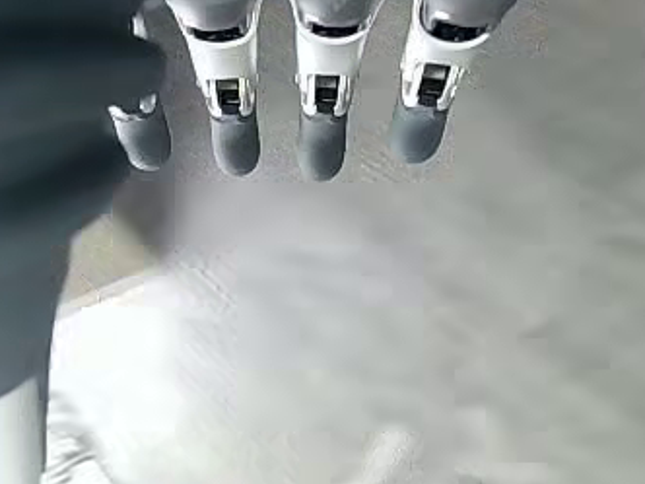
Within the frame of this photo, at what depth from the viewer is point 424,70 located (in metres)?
0.160

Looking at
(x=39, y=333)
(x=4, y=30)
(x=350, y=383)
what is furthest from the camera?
(x=350, y=383)

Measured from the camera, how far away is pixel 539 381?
60.2 cm

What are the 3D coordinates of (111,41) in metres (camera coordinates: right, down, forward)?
(-0.022, -0.021, 0.063)

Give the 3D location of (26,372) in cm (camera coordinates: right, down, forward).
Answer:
(-3.6, 1.6, 7.3)

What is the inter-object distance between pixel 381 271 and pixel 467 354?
0.132 metres

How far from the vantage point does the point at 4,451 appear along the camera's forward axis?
0.245ft

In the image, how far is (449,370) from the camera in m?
0.666

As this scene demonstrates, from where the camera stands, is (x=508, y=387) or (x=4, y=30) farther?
(x=508, y=387)

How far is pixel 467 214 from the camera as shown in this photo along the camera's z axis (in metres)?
0.632

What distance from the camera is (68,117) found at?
0.060 metres

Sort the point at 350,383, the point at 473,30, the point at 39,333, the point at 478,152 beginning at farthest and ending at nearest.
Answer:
1. the point at 350,383
2. the point at 478,152
3. the point at 473,30
4. the point at 39,333

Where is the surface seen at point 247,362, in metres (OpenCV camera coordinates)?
(-0.112, 0.182, 0.906)

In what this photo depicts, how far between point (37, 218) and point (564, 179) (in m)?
0.561

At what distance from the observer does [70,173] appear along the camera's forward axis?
2.46 inches

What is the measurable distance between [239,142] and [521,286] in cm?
47.8

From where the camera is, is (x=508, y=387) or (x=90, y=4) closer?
(x=90, y=4)

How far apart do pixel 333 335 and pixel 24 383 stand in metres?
0.714

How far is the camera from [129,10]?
6.6cm

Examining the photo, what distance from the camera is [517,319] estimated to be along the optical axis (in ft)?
2.000

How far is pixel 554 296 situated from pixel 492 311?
64 mm

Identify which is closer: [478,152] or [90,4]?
[90,4]
